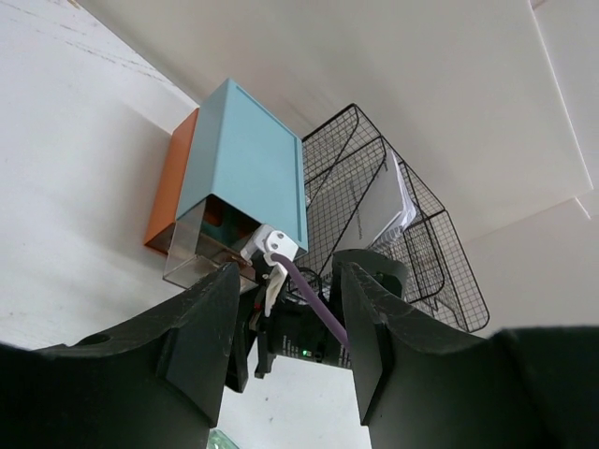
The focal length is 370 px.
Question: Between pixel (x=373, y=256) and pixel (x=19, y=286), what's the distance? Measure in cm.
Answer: 33.8

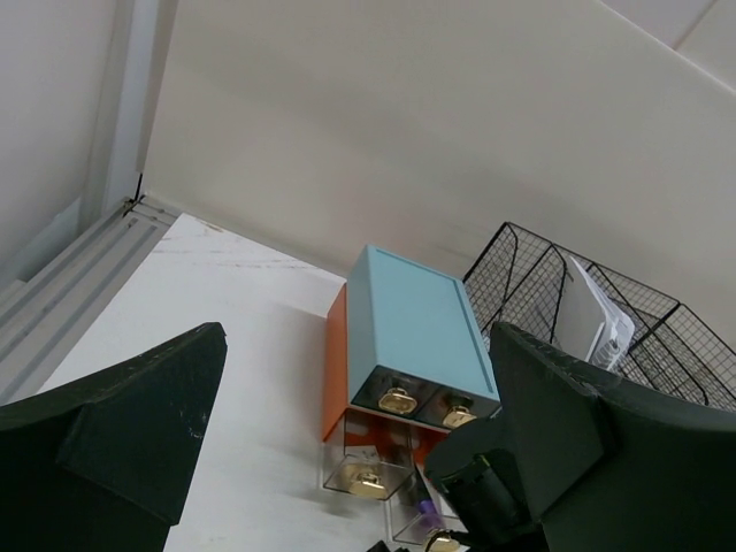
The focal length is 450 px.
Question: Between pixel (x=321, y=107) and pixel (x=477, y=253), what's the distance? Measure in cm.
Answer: 36.6

